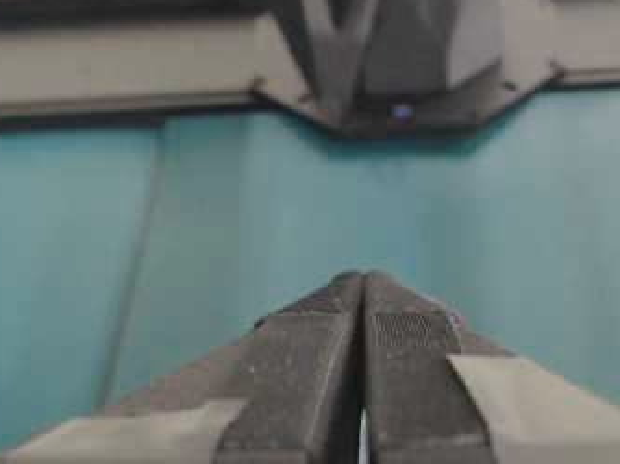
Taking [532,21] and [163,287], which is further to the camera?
[532,21]

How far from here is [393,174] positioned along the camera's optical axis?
26.23 inches

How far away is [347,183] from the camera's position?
0.664 m

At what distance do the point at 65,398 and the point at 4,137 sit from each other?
248mm

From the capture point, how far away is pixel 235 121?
0.732m

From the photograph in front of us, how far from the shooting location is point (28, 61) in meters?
0.830

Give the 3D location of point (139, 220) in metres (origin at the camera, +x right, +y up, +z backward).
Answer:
(-0.094, 0.006, -0.660)

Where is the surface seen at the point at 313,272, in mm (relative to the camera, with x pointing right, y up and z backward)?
(2, -21, -605)

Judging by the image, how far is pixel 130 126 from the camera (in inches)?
29.26

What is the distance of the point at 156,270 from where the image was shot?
2.037 feet

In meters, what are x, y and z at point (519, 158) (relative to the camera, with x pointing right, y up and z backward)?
(0.119, 0.042, -0.667)

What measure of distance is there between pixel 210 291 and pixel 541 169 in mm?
200

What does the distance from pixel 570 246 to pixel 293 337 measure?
0.504 m

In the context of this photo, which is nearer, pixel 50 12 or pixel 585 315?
pixel 585 315

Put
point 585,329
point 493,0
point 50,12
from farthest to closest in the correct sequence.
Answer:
point 50,12, point 493,0, point 585,329

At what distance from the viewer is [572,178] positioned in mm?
646

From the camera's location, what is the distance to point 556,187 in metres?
0.641

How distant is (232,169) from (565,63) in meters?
0.226

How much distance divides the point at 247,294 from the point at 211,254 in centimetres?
4.1

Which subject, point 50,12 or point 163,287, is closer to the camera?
point 163,287

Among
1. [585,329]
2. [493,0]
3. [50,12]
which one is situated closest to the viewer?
[585,329]

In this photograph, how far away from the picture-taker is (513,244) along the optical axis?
0.604m

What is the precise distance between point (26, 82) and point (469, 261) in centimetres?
36.1
